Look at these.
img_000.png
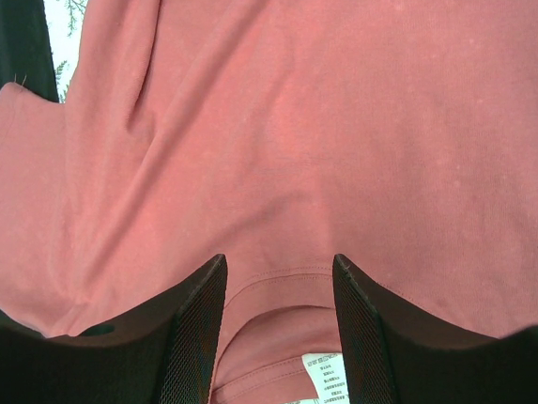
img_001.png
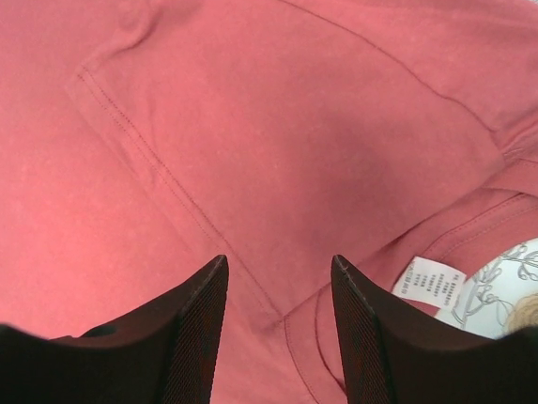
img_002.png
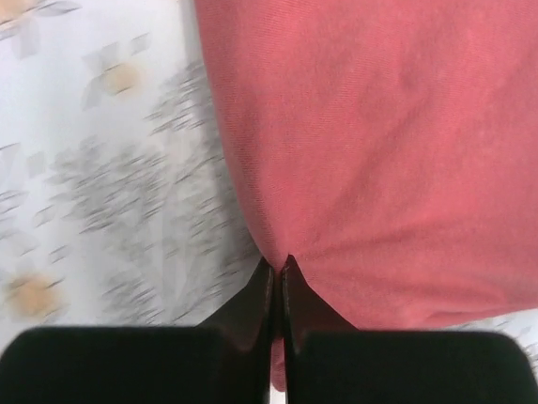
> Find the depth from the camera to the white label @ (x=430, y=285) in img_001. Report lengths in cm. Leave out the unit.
21.1
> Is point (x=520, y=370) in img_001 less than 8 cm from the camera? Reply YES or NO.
YES
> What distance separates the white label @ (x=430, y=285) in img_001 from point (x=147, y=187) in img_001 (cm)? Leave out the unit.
18.5
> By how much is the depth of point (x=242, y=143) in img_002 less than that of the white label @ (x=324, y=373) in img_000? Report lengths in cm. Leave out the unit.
8.4
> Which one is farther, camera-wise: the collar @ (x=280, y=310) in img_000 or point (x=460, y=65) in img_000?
collar @ (x=280, y=310) in img_000
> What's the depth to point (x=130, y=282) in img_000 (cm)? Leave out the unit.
28.6
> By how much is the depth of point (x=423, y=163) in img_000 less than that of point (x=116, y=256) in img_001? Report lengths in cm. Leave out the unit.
4.8
